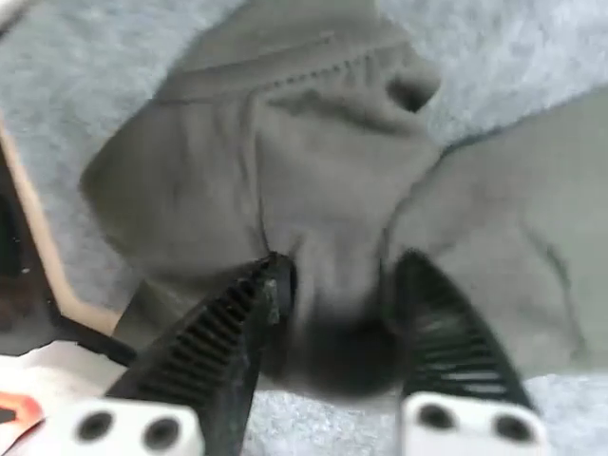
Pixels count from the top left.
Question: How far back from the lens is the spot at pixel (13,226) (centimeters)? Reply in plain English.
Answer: It's 16.0 cm away.

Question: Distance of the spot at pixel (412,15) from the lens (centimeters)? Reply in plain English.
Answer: That's 11.4 cm.

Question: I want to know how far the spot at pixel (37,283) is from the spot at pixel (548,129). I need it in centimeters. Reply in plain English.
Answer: It comes to 19.0 cm.

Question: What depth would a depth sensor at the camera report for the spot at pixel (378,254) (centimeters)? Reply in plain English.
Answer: The depth is 13.2 cm.

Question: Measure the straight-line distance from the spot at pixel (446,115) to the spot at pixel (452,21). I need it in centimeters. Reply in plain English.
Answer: About 2.5 cm apart.

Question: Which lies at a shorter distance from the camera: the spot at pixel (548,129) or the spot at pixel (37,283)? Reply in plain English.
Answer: The spot at pixel (548,129) is nearer the lens.

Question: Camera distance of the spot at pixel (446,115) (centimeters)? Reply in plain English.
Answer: It's 12.6 cm away.

